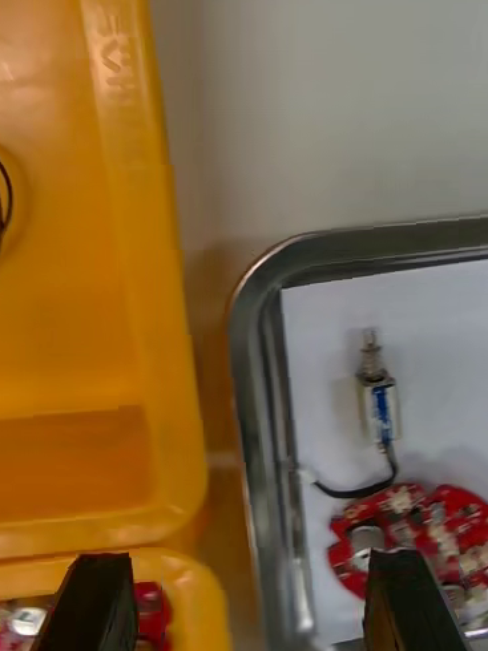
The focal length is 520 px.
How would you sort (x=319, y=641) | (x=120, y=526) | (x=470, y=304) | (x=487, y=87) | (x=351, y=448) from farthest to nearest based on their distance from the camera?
(x=319, y=641), (x=351, y=448), (x=470, y=304), (x=487, y=87), (x=120, y=526)

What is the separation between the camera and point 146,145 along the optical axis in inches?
5.46

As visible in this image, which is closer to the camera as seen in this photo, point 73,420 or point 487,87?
point 487,87

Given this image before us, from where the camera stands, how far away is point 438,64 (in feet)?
0.648

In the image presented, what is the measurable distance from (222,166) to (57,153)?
0.063 m

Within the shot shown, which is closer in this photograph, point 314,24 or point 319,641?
point 314,24

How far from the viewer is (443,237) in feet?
0.619

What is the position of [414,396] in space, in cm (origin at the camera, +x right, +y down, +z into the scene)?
(8.0, 3.3, 24.3)

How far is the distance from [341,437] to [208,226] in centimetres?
11.7

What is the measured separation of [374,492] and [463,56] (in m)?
0.196

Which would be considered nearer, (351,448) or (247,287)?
(247,287)

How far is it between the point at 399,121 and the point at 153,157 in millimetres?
113

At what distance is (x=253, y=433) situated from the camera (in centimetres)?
22.1

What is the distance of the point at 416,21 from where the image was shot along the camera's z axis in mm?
192

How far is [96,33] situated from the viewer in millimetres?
129

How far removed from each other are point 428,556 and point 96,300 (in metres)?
0.205

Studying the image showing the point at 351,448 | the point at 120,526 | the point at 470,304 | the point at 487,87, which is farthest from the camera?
the point at 351,448

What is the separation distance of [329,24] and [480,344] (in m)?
0.150

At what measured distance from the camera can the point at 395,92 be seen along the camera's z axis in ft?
0.657

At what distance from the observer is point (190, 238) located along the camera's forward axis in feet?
0.702

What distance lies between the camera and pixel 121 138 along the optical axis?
138 millimetres

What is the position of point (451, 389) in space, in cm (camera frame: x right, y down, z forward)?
(9.7, 3.0, 24.3)

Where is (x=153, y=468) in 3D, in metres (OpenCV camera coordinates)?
(-0.030, 0.047, 0.174)
